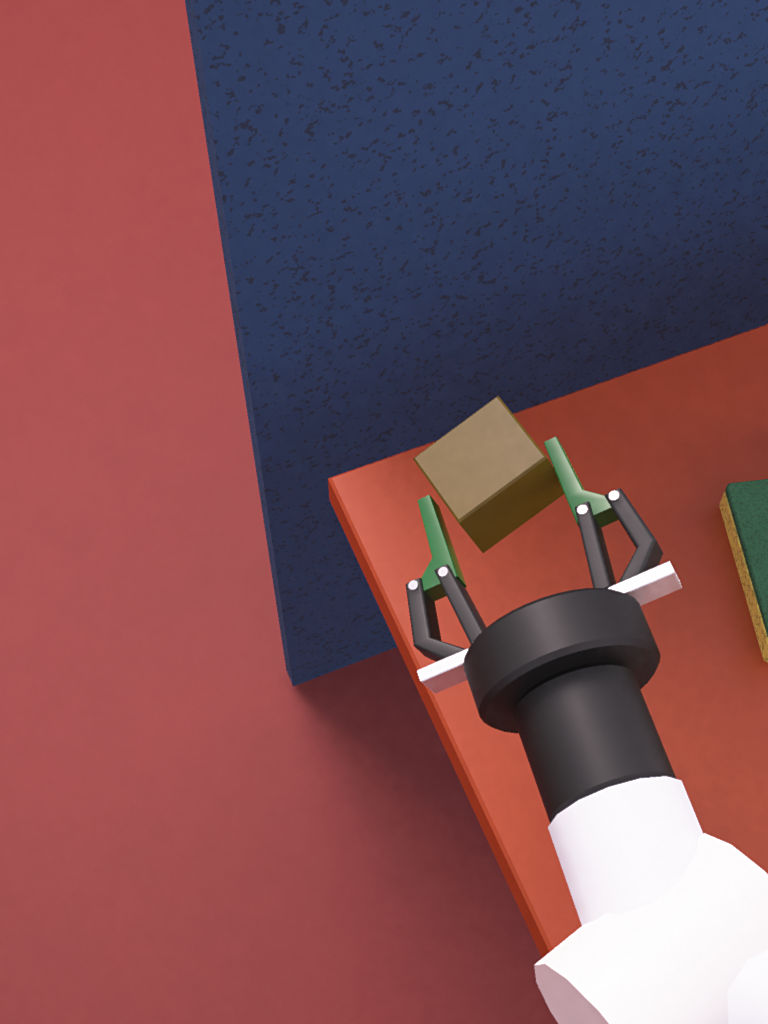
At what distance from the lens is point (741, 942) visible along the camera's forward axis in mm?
498

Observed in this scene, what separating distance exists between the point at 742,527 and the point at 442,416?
358 mm

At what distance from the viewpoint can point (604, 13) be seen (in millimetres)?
831

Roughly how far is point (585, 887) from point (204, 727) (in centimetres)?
93.8

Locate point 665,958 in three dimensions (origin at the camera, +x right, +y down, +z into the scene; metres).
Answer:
(0.100, 0.158, 0.495)

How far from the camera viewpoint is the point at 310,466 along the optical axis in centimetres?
111.5

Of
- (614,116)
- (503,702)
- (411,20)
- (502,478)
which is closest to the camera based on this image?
(503,702)

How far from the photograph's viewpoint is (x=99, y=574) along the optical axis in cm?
152.2

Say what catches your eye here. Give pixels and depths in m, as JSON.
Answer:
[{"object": "block", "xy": [490, 474], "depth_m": 0.629}]

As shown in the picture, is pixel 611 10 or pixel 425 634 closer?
pixel 425 634

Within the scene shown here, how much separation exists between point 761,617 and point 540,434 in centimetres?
18.2

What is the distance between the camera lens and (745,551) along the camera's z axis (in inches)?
32.27

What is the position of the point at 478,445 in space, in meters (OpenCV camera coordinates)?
(0.043, -0.030, 0.638)

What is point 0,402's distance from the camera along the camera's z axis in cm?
163.8

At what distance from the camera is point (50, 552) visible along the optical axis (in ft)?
5.038

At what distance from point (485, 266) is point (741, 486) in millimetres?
260

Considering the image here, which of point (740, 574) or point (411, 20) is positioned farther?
point (740, 574)

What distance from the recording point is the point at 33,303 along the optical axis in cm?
171.3
